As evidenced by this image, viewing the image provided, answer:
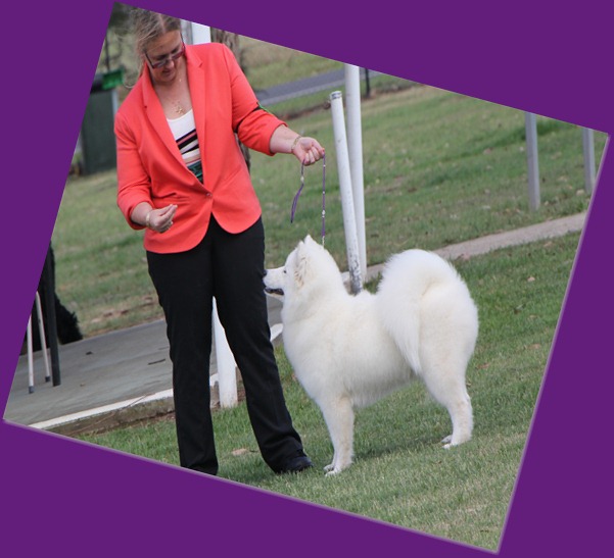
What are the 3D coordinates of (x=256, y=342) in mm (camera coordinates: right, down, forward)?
(-270, 342, 12456)

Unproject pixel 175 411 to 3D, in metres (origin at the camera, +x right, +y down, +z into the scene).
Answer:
(-0.73, 0.74, 12.86)

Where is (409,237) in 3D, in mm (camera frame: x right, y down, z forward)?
(696, -285, 15734)

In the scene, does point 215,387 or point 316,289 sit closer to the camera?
point 316,289

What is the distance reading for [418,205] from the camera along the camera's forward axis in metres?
16.2

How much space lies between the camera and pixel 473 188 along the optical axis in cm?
1635

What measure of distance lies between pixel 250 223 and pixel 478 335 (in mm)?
2030

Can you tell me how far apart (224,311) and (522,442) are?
1.84 metres

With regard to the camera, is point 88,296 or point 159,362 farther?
point 88,296

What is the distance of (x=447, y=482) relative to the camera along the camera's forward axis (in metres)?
11.1

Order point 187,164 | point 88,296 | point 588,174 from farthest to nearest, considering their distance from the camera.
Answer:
point 88,296
point 588,174
point 187,164

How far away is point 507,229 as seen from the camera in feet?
51.8

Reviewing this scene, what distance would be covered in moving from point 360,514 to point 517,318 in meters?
3.58

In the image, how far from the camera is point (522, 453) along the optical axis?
438 inches

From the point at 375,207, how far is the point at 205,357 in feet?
15.0

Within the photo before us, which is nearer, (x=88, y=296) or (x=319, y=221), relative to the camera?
(x=319, y=221)

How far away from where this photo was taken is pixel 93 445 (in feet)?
38.6

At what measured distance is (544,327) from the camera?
13413 mm

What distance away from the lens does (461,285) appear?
40.2 ft

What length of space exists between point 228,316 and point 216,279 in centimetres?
30

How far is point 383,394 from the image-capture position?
12.7 m

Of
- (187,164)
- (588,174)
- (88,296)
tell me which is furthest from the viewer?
(88,296)

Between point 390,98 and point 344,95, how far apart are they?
1.26 metres
